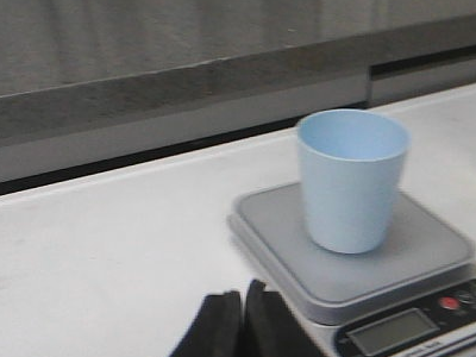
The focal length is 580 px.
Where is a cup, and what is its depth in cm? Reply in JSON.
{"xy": [357, 136], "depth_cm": 42.8}
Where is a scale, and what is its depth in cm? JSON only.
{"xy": [408, 314], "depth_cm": 38.6}
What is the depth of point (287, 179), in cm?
57.8
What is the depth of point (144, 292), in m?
0.440
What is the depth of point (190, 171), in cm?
59.4
